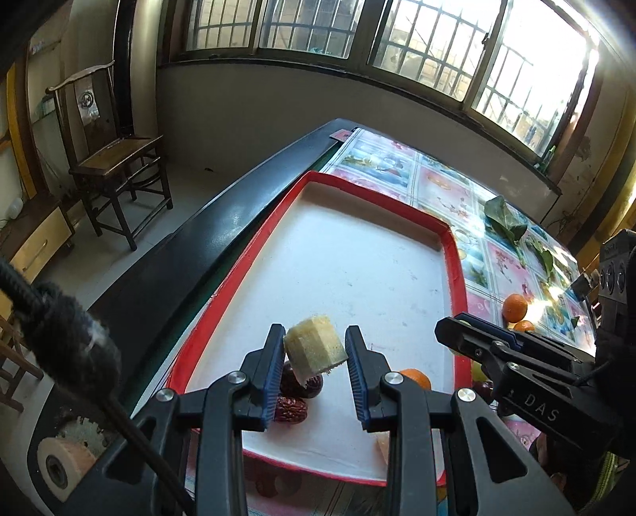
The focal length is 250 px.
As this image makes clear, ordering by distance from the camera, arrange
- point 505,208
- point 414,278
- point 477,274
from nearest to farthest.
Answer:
point 414,278
point 477,274
point 505,208

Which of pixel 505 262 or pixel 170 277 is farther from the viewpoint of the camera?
pixel 505 262

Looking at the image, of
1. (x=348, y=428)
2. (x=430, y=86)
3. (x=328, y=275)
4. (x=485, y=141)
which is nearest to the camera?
(x=348, y=428)

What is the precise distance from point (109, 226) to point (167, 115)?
0.857 metres

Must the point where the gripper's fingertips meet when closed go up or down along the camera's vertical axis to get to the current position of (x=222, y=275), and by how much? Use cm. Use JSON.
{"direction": "up", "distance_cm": 2.9}

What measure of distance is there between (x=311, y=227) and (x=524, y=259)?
417 millimetres

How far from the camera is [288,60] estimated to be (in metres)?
0.951

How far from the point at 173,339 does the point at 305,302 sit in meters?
0.109

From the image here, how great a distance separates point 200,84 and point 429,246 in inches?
62.32

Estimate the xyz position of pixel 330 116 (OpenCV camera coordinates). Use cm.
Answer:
(7.8, -77.3, 107.2)

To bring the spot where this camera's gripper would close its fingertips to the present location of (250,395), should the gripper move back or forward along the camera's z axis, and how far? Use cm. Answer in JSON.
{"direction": "back", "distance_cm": 5.9}

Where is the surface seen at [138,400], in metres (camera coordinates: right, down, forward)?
(-0.124, 0.092, 0.119)

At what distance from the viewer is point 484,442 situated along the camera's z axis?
0.152 ft

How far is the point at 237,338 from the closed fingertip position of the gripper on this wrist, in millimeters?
67

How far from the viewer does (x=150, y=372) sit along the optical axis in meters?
0.135

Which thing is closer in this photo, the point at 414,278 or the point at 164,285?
the point at 164,285

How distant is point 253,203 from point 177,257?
0.356 feet

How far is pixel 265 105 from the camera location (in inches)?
43.50

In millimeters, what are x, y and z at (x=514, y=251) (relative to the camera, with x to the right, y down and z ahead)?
(381, -33, 353)

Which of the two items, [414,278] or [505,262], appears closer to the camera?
[414,278]

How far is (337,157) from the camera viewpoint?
391 millimetres

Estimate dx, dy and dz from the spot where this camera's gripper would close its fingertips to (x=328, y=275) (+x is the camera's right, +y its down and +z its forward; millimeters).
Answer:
(12, -28, 90)

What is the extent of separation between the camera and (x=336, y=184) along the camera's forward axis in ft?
0.945

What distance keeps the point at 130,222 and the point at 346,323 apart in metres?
1.476

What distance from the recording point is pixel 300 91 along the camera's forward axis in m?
1.011

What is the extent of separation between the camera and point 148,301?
0.165 metres

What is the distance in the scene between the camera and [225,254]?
0.214 m
